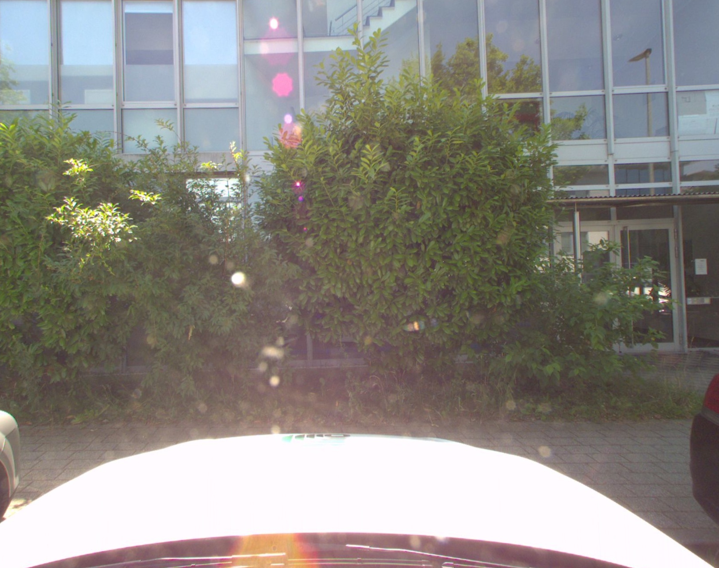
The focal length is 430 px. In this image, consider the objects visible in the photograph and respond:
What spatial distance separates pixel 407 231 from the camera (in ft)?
14.3

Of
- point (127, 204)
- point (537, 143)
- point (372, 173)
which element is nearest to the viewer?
point (372, 173)

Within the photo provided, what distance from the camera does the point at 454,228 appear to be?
4.36m

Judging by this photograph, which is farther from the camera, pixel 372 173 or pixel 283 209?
pixel 283 209

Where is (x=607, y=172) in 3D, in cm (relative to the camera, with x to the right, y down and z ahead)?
(478, -217, 901)

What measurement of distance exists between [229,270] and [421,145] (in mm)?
2259

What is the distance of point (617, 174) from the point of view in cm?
1022

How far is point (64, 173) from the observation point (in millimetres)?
4180

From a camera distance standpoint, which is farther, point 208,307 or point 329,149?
point 329,149

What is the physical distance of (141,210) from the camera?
15.3 feet

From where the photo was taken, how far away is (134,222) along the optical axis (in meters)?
4.24

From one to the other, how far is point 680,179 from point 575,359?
824 centimetres

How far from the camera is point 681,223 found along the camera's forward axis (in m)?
9.05

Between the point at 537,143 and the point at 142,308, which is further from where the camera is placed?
the point at 537,143

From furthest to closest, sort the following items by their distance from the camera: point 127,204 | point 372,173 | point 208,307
point 127,204 → point 372,173 → point 208,307

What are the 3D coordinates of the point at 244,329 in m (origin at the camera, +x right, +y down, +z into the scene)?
(-1.15, 0.44, 4.10)

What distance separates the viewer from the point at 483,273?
457 centimetres

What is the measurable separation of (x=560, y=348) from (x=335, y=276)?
2.71m

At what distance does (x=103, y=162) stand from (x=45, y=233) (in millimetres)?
1142

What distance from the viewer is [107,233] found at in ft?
11.0

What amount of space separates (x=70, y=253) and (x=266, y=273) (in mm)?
2089

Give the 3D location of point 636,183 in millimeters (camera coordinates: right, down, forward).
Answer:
(5305, -1943, 9028)

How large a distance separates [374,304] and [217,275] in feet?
5.40
